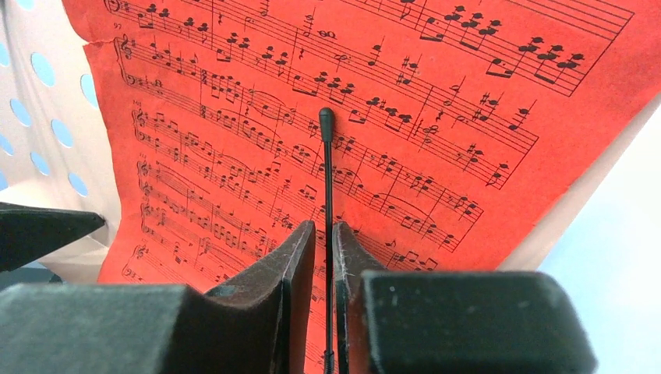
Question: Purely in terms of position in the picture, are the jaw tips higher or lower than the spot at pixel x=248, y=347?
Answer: In the picture, the jaw tips appear higher than the spot at pixel x=248, y=347.

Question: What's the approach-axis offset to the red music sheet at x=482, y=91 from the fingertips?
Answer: 1.8 cm in the pointing direction.

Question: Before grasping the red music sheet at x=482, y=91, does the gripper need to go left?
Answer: Nope.

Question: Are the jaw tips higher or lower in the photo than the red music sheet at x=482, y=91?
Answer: In the photo, the jaw tips appear lower than the red music sheet at x=482, y=91.

